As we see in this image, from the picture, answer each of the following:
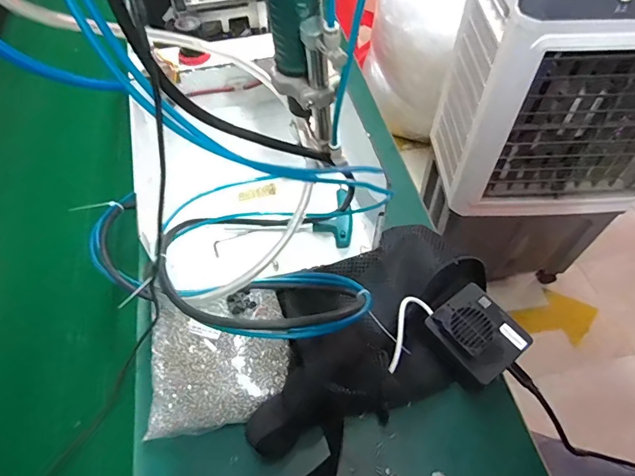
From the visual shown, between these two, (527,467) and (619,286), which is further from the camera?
(619,286)

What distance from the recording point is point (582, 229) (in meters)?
1.058

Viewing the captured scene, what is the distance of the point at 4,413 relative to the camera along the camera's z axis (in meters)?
0.729

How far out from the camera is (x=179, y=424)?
14.87 inches

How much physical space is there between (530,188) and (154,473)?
88.0 centimetres

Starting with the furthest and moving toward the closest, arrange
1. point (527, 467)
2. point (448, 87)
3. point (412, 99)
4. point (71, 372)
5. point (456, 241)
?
point (412, 99) → point (456, 241) → point (448, 87) → point (71, 372) → point (527, 467)

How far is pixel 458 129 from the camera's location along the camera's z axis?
976 mm

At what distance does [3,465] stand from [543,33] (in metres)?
1.036

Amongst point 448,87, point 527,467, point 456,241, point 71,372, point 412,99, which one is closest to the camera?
point 527,467

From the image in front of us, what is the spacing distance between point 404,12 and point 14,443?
1.283m

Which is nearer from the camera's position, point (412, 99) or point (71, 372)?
point (71, 372)

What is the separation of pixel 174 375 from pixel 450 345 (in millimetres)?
246

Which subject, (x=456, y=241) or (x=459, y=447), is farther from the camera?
(x=456, y=241)

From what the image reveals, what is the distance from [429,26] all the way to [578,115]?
510 mm

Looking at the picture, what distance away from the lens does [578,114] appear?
80.6 cm

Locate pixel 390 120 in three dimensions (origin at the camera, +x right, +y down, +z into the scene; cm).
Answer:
(24.6, -39.4, 150.9)

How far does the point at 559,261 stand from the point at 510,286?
0.479 ft

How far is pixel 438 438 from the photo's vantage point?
393 mm

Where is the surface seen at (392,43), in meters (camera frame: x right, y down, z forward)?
(0.213, -0.558, 1.289)

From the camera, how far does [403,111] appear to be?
1.459 metres

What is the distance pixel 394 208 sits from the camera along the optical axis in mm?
565

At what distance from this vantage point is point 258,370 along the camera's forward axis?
1.264 ft

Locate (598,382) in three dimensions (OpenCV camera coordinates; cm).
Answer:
(65.0, 33.6, 105.5)
